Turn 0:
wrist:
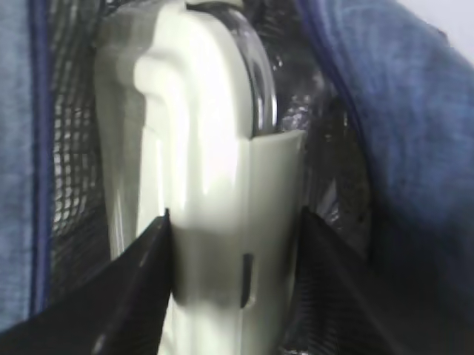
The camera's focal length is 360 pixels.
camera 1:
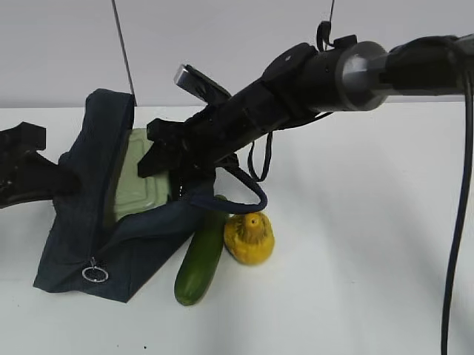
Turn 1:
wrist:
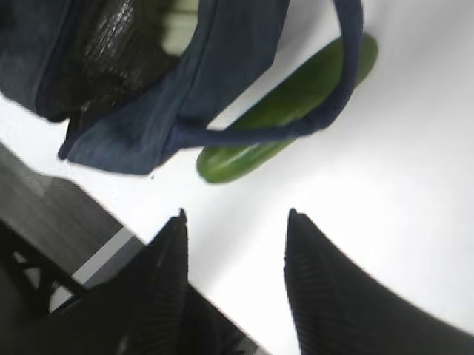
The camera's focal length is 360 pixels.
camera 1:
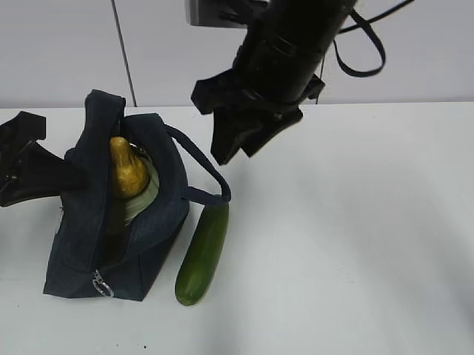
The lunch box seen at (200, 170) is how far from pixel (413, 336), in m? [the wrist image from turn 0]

around 0.058 m

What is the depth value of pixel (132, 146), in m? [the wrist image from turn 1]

around 0.189 m

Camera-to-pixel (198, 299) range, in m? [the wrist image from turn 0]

around 0.103 m

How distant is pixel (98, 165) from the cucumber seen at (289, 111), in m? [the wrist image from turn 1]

around 0.143 m

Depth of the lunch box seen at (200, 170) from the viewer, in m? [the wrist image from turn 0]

around 0.095 m

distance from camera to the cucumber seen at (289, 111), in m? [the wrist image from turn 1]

around 0.275 m

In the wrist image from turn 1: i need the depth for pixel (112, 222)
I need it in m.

around 1.275 m

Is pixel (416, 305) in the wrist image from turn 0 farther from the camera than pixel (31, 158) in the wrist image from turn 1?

nope

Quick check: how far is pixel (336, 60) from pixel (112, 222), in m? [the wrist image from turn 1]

around 1.164 m

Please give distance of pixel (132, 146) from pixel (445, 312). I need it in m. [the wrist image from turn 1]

around 0.279 m

